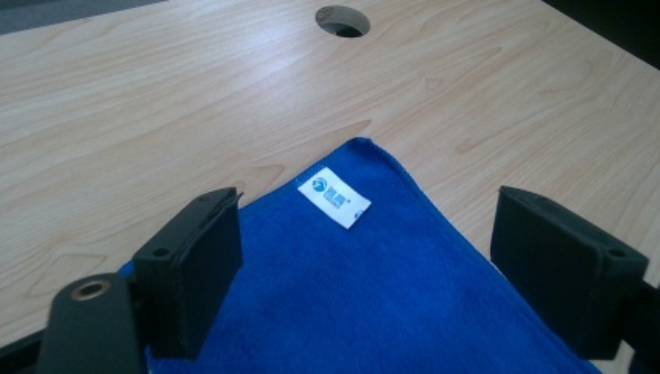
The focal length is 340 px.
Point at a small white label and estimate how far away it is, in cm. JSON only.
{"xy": [329, 192], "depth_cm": 18.5}
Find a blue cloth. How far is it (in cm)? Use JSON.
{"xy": [377, 298], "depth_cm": 16.3}
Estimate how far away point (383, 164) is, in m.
0.205
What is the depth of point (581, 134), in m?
0.263
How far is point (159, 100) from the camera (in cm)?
21.4
